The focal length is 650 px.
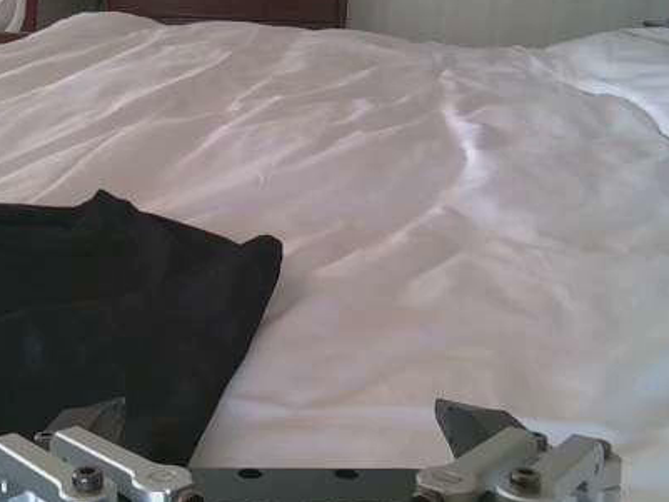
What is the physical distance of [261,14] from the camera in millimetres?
2955

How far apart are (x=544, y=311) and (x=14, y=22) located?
303.3cm

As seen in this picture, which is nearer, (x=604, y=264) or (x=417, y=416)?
(x=417, y=416)

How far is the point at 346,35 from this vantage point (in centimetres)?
149.7

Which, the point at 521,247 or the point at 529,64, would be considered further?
the point at 529,64

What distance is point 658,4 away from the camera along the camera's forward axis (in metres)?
3.289

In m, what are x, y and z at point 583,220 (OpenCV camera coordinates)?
(0.201, -0.024, 0.563)

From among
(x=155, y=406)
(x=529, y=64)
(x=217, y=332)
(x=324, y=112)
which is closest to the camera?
(x=155, y=406)

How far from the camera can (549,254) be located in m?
0.501

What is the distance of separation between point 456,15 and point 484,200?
3038mm

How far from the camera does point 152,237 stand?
0.454 meters

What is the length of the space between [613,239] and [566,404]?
22.4 centimetres

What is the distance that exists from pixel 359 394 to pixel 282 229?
0.205 meters

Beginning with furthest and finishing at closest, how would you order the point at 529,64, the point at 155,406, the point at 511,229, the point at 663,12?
the point at 663,12
the point at 529,64
the point at 511,229
the point at 155,406

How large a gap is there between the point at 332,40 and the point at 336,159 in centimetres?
83.8

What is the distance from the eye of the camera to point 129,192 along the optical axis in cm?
55.5

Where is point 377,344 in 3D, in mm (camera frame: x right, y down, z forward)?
(24, 55, 388)

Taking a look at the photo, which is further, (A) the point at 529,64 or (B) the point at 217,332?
(A) the point at 529,64

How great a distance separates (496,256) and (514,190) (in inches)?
5.31

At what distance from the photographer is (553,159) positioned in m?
0.690

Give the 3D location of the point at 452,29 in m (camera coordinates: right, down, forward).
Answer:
(0.587, -1.118, 3.407)

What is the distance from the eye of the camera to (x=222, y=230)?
1.647 ft

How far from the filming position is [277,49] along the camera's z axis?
4.239 ft
